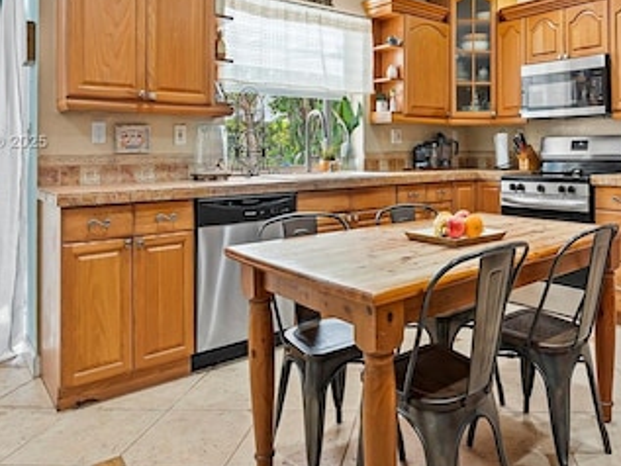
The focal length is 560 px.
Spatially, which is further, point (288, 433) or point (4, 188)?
point (4, 188)

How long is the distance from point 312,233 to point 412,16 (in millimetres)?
2436

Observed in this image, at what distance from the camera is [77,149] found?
3.36 metres

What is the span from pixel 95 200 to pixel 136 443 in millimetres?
1038

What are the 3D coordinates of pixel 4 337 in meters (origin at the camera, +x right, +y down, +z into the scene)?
(-1.61, 0.52, 3.62)

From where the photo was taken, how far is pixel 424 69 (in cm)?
431

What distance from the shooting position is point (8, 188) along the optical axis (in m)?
3.49

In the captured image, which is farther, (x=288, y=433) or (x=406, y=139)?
(x=406, y=139)

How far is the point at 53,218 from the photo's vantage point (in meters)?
2.93

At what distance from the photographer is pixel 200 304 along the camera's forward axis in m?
3.18

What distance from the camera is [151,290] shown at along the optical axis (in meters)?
3.04

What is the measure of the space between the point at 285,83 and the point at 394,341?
2.93 metres

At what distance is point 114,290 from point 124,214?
357mm

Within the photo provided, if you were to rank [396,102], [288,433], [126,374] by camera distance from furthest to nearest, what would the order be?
[396,102] → [126,374] → [288,433]

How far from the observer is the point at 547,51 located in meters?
3.98

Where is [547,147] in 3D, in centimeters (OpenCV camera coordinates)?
(193, -69, 429)

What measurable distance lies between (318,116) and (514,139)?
173 cm

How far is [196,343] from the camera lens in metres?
3.22

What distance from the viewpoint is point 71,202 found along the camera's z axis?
9.03ft

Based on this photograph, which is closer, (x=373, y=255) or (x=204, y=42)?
(x=373, y=255)

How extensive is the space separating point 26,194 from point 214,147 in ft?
3.34

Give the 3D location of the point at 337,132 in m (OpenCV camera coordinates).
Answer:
(0.23, -0.81, 4.46)

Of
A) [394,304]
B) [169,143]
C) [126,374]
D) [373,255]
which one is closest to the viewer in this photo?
[394,304]
